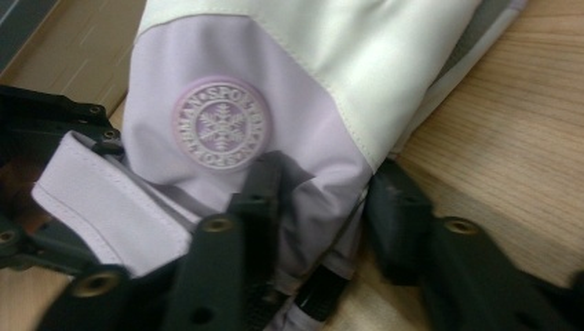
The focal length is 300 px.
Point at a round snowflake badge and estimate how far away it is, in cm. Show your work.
Location: (222, 116)
Endpoints: (174, 123), (269, 123)
Apparent size = 269 - 174 = 95 px
True size ≈ 2.9 cm
Distance = focal length · true size / apparent size = 300 · 2.9 / 95 = 9.2 cm
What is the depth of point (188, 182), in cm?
9.7
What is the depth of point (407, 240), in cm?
7.2
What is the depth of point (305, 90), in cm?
9.2
